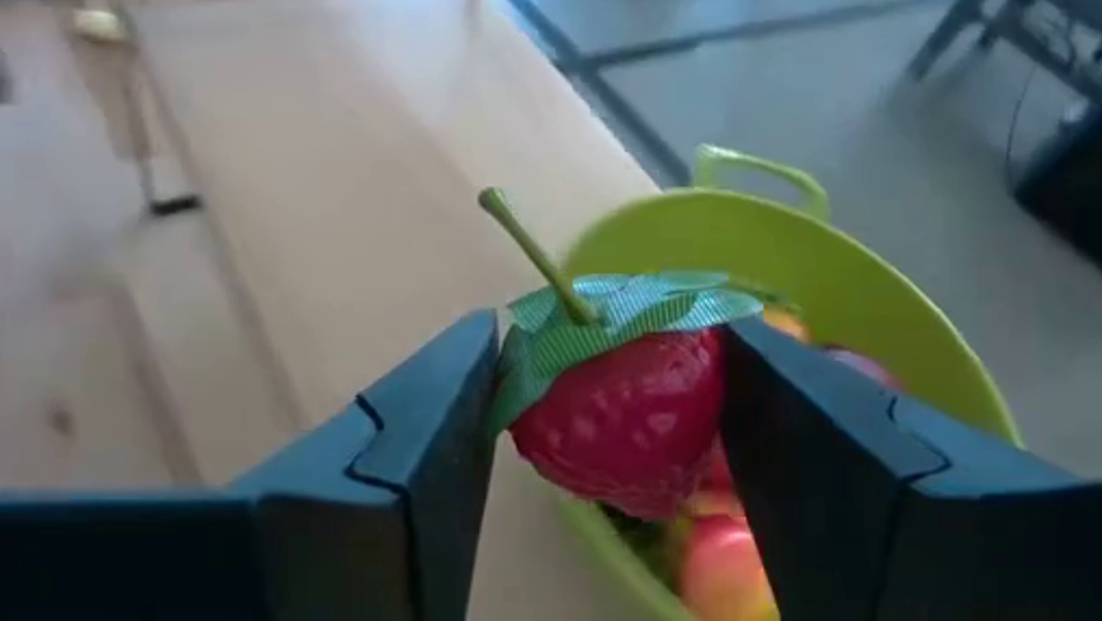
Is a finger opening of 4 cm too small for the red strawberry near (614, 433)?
no
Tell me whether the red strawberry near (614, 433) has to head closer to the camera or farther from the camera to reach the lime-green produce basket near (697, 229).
farther
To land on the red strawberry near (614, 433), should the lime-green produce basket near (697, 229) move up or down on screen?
down
